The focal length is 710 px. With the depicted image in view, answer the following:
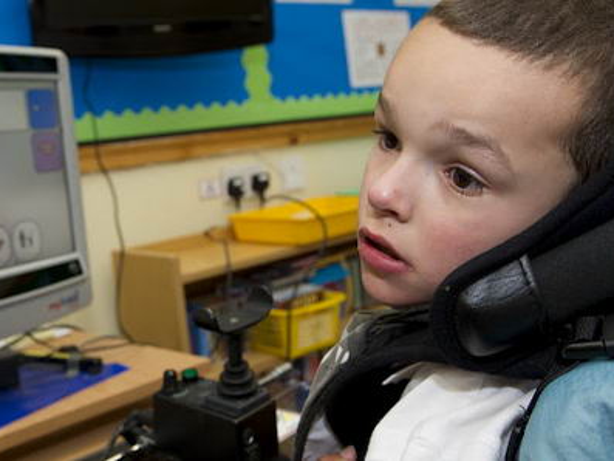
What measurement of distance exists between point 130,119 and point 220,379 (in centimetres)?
132

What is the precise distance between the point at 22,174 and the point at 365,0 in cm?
177

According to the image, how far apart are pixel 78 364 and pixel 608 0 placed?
90cm

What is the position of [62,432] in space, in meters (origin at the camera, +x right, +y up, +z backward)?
(-0.36, -0.30, -1.01)

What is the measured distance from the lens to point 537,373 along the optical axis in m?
0.50

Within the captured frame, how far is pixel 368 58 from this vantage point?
2558 mm

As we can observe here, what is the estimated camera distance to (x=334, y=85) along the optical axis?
2.44 meters

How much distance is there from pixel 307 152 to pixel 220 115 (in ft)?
1.26

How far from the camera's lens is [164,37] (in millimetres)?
1812

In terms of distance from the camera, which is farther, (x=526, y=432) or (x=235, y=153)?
(x=235, y=153)

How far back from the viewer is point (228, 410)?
626 mm

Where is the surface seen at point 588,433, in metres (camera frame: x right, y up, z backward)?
(0.16, -0.12, -0.42)

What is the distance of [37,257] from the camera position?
1074 mm

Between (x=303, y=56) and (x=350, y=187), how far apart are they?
0.49 metres

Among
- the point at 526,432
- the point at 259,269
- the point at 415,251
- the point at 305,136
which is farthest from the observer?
the point at 305,136

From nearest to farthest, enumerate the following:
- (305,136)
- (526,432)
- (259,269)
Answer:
(526,432)
(259,269)
(305,136)

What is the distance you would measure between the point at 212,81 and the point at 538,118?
5.39 feet

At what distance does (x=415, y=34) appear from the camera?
570 mm

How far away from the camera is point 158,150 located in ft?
6.24

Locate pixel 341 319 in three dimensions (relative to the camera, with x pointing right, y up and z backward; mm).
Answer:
(95, -255, -2052)

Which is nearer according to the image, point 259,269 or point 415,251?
point 415,251

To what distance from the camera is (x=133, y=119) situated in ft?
6.07

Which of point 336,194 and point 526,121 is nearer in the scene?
point 526,121
